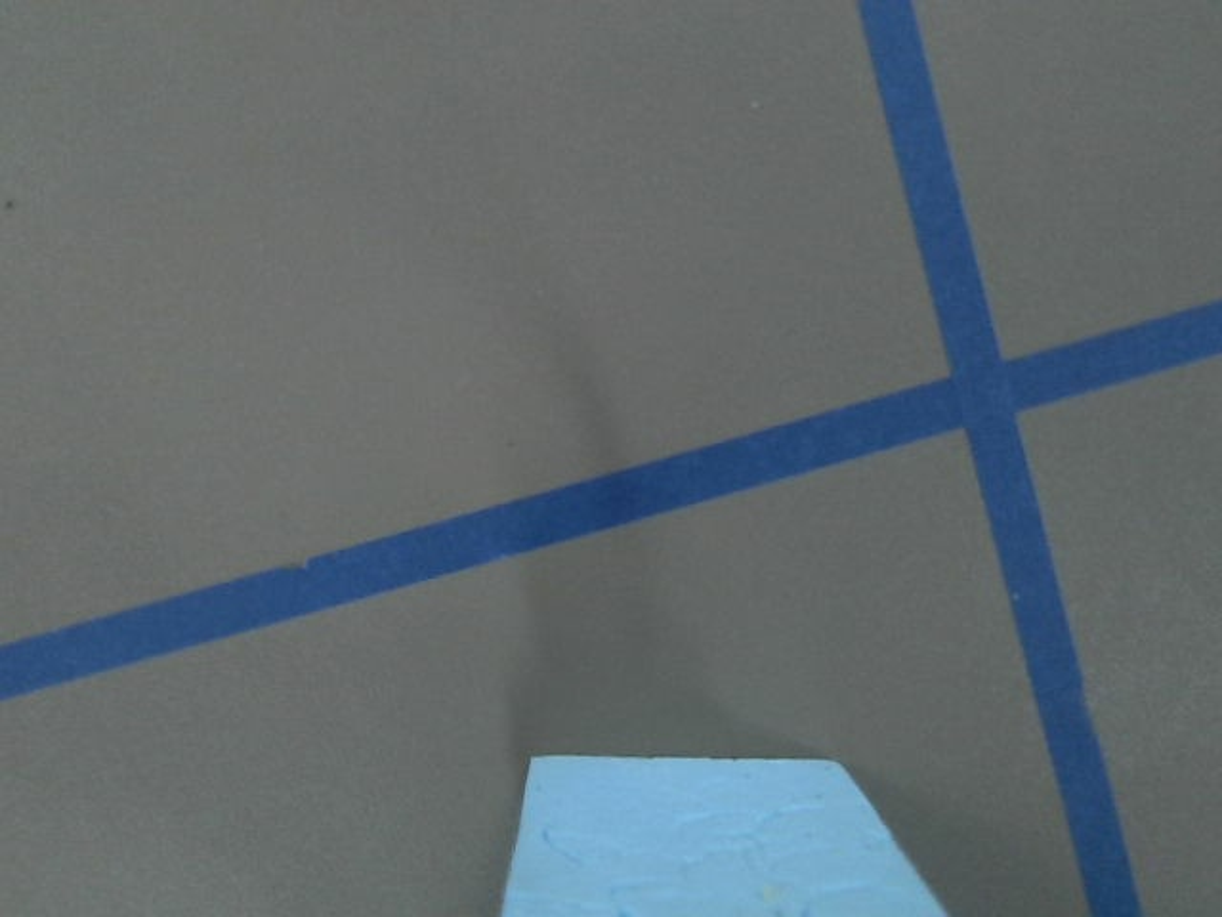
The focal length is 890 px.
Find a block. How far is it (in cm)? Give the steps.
Location: (621, 835)
Edge pixels: (518, 836), (890, 836)
Size in pixels = 890 - 518 = 372 px
Actual size ~ 5.8 cm
Distance = focal length * actual size / size in pixels = 890 * 5.8 / 372 = 13.9 cm
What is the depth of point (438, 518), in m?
0.167
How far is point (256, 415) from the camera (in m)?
0.165
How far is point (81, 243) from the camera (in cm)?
16.3
